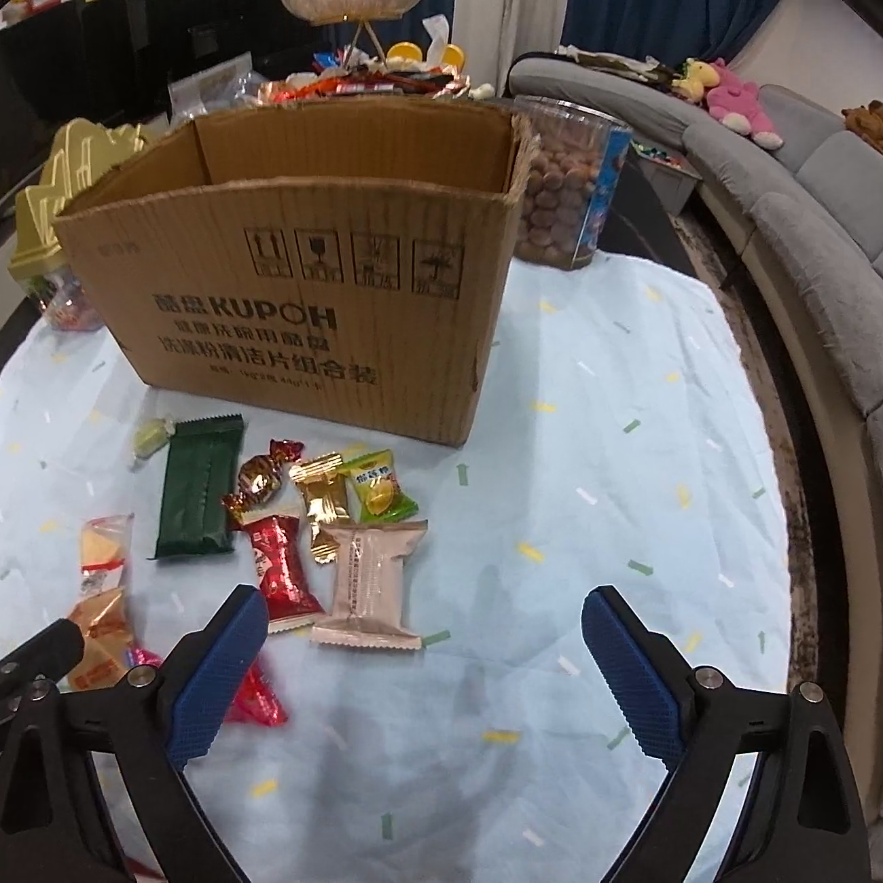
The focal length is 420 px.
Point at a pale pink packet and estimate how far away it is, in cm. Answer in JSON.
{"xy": [368, 596], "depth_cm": 17.4}
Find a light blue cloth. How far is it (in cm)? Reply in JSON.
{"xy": [617, 452], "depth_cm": 23.7}
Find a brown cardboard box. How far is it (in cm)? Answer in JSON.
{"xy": [315, 259], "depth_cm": 13.2}
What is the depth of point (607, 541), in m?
0.211
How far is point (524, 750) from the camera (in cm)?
16.1
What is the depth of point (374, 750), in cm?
16.1
